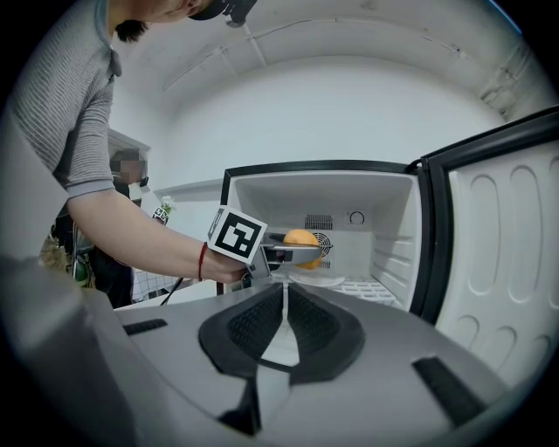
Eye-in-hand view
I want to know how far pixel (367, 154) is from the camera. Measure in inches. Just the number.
30.5
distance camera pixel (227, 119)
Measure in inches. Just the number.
46.5
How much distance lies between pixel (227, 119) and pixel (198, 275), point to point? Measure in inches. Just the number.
63.9
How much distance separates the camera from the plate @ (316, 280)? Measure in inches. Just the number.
12.0
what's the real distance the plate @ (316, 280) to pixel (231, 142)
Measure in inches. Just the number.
52.1
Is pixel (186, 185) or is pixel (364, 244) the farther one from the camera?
pixel (186, 185)
